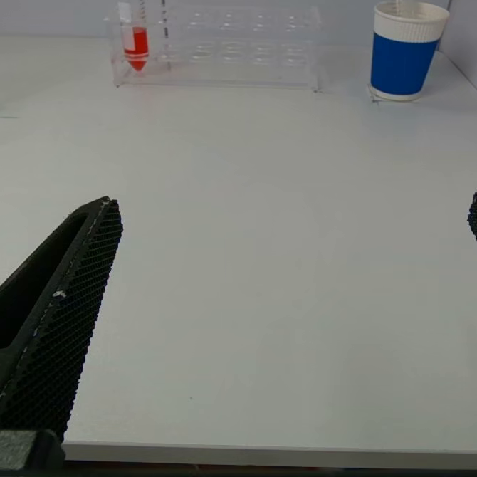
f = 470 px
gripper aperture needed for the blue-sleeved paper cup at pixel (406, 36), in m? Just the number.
0.063
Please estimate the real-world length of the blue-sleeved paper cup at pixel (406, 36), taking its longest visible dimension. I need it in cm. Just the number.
8.9
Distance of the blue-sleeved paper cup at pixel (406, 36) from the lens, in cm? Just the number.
47.0
